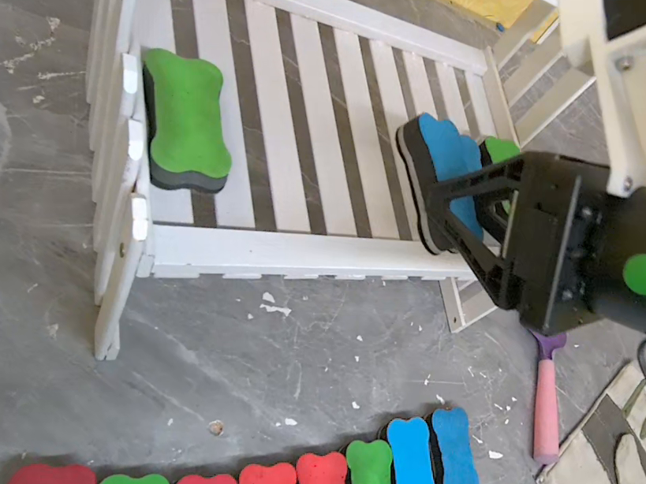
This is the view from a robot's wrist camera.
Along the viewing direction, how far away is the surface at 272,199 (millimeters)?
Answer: 342 millimeters
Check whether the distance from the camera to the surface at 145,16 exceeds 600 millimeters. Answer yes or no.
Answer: no
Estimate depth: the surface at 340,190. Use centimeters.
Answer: 36.4 centimeters
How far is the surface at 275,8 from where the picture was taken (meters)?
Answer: 0.415 meters
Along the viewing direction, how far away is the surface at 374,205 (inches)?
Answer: 14.6 inches
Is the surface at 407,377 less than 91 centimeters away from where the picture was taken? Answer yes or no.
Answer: yes
